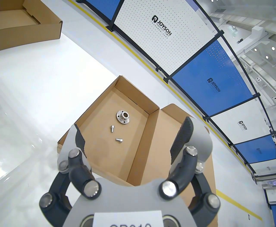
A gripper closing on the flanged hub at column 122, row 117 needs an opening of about 45 millimeters.
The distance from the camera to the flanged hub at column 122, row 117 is 354 millimeters.
